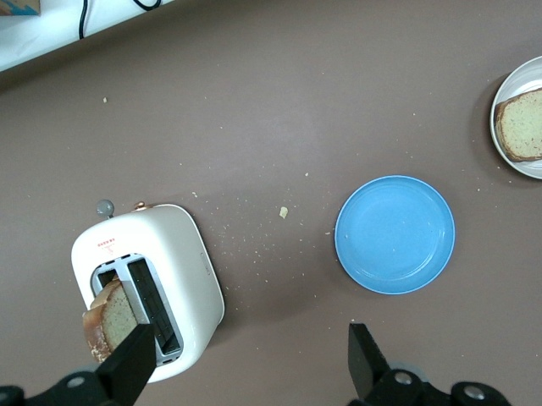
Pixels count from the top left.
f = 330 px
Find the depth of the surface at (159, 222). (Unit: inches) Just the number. 17.1
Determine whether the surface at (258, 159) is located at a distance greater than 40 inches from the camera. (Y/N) N
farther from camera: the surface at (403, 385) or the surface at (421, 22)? surface at (421, 22)
